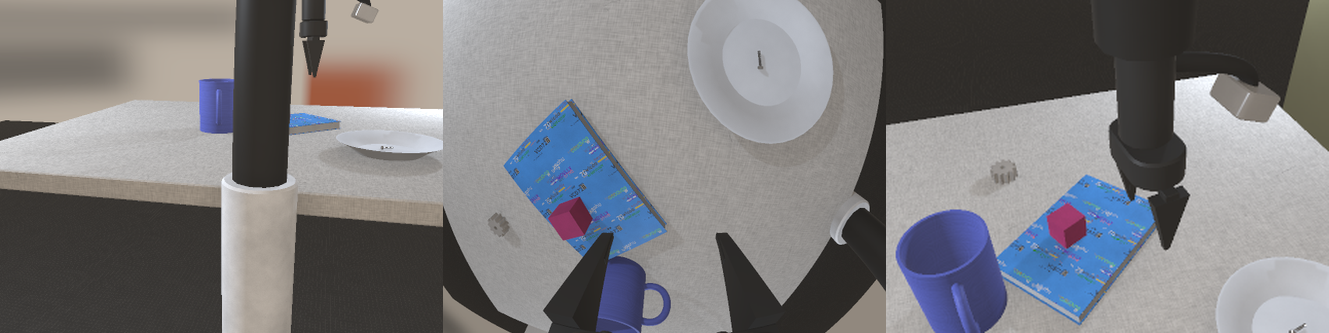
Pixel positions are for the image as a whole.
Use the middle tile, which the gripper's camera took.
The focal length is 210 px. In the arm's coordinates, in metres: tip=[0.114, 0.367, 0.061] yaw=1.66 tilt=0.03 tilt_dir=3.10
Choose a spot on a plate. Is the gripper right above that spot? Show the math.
Plate: pixel (785, 62)
Going straight down, the gripper lands at: (664, 166)
Offset right in the picture ≈ 0.129 m
Offset up in the picture ≈ 0.121 m
Picture right, in the arm's axes = (cos(yaw), sin(yaw)) = (cos(1.66), sin(1.66)) = (-0.089, 0.996)
Picture up, in the arm's axes = (-sin(yaw), cos(yaw)) = (-0.996, -0.089)
Move = offset right × picture right + offset up × picture up = 0.129 × (-0.089, 0.996) + 0.121 × (-0.996, -0.089) = (-0.132, 0.118) m
Target = tip + move = (0.114, 0.367) + (-0.132, 0.118) = (-0.018, 0.485) m
Length of the move = √((-0.132)² + 0.118²) = 0.177 m
Lined up (within 0.02 m)? 0.177 ≥ 0.02, so no
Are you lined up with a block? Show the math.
Block: pixel (571, 219)
Going straight down, the gripper lands at: (664, 166)
Offset right in the picture ≈ -0.095 m
Offset up in the picture ≈ -0.039 m
Picture right, in the arm's axes = (cos(yaw), sin(yaw)) = (cos(1.66), sin(1.66)) = (-0.089, 0.996)
Picture up, in the arm's axes = (-sin(yaw), cos(yaw)) = (-0.996, -0.089)
Move = offset right × picture right + offset up × picture up = -0.095 × (-0.089, 0.996) + (-0.039) × (-0.996, -0.089) = (0.047, -0.091) m
Target = tip + move = (0.114, 0.367) + (0.047, -0.091) = (0.161, 0.276) m
Length of the move = √(0.047² + (-0.091)²) = 0.102 m
Lined up (within 0.02 m)? 0.102 ≥ 0.02, so no
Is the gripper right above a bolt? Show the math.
Bolt: pixel (759, 61)
Going straight down, the gripper lands at: (664, 166)
Offset right in the picture ≈ 0.096 m
Offset up in the picture ≈ 0.115 m
Picture right, in the arm's axes = (cos(yaw), sin(yaw)) = (cos(1.66), sin(1.66)) = (-0.089, 0.996)
Picture up, in the arm's axes = (-sin(yaw), cos(yaw)) = (-0.996, -0.089)
Move = offset right × picture right + offset up × picture up = 0.096 × (-0.089, 0.996) + 0.115 × (-0.996, -0.089) = (-0.123, 0.085) m
Target = tip + move = (0.114, 0.367) + (-0.123, 0.085) = (-0.009, 0.452) m
Length of the move = √((-0.123)² + 0.085²) = 0.150 m
Lined up (within 0.02 m)? 0.150 ≥ 0.02, so no
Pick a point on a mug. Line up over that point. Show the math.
Mug: pixel (627, 299)
Going straight down, the gripper lands at: (664, 166)
Offset right in the picture ≈ -0.044 m
Offset up in the picture ≈ -0.143 m
Picture right, in the arm's axes = (cos(yaw), sin(yaw)) = (cos(1.66), sin(1.66)) = (-0.089, 0.996)
Picture up, in the arm's axes = (-sin(yaw), cos(yaw)) = (-0.996, -0.089)
Move = offset right × picture right + offset up × picture up = -0.044 × (-0.089, 0.996) + (-0.143) × (-0.996, -0.089) = (0.146, -0.031) m
Target = tip + move = (0.114, 0.367) + (0.146, -0.031) = (0.260, 0.336) m
Length of the move = √(0.146² + (-0.031)²) = 0.149 m
Lined up already (within 0.02 m)? 0.149 ≥ 0.02, so no
